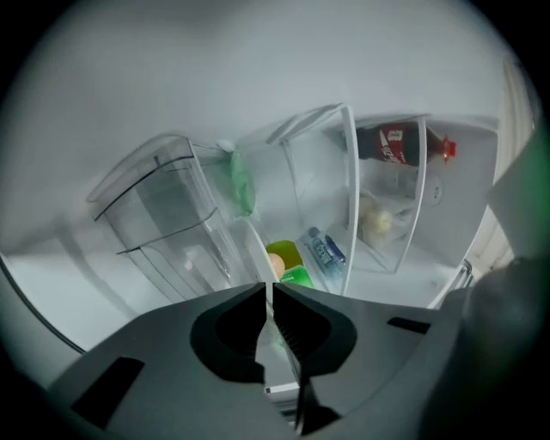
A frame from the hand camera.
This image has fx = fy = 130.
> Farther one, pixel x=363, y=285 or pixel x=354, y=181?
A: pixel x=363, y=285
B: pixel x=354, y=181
A: pixel x=363, y=285
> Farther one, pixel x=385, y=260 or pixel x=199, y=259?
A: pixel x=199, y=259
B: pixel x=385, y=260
B: pixel x=385, y=260
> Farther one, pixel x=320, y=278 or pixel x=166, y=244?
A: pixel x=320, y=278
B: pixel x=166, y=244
A: pixel x=320, y=278
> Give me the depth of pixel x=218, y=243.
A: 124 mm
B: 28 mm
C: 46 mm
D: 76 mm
A: 124 mm
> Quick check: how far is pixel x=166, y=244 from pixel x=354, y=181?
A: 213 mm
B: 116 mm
A: 213 mm
